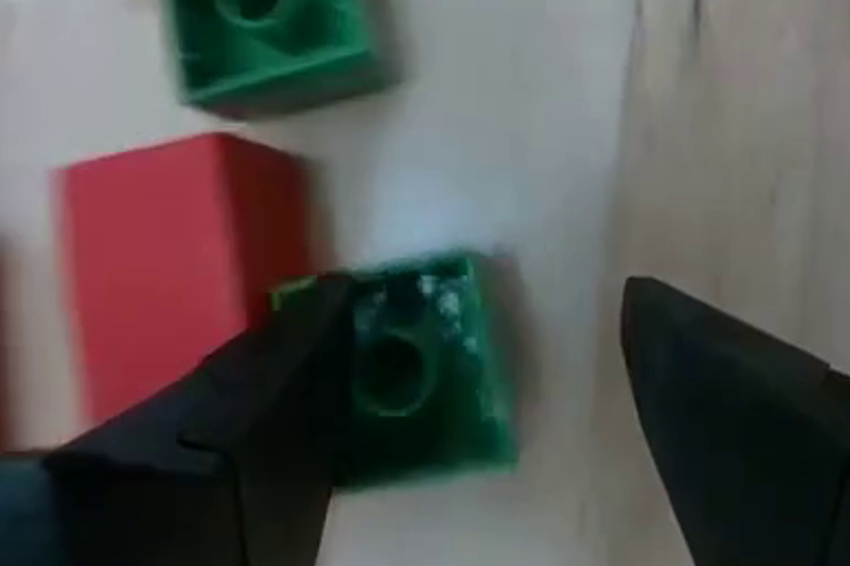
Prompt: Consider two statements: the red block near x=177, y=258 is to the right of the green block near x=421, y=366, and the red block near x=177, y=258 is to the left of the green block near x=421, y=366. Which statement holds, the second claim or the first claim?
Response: the second claim

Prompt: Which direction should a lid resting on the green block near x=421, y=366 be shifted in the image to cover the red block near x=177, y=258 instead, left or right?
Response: left

